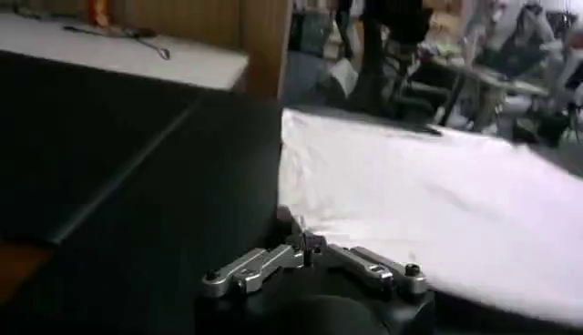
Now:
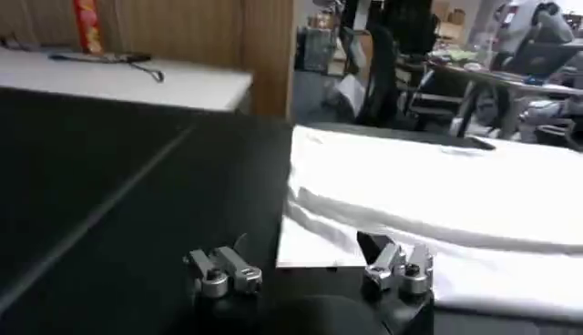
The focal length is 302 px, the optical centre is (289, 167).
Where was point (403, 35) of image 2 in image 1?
[393, 25]
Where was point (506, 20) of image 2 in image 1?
[494, 17]
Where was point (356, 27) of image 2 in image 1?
[353, 12]
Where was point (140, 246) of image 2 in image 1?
[169, 181]
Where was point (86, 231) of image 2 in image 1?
[131, 170]
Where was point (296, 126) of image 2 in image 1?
[285, 108]
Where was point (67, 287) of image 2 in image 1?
[127, 200]
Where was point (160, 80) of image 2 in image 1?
[166, 57]
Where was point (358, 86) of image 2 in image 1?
[351, 71]
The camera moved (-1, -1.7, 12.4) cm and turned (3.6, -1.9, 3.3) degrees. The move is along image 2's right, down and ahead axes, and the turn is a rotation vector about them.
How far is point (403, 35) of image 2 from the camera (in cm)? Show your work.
Match in image 1: (393, 25)
Lens distortion: small
Without the rotation = (393, 25) rotated by (-3.6, 1.9, -3.3) degrees = (394, 40)
Parallax in x = 394 − 403 = -9 px, too small to triangulate
Estimated depth ≈ 214.7 cm
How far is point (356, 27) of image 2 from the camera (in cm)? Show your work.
Match in image 1: (353, 12)
Lens distortion: small
Without the rotation = (353, 12) rotated by (-3.6, 1.9, -3.3) degrees = (353, 31)
Parallax in y = 31 − 27 = 4 px, too small to triangulate
Estimated depth ≈ 298.5 cm
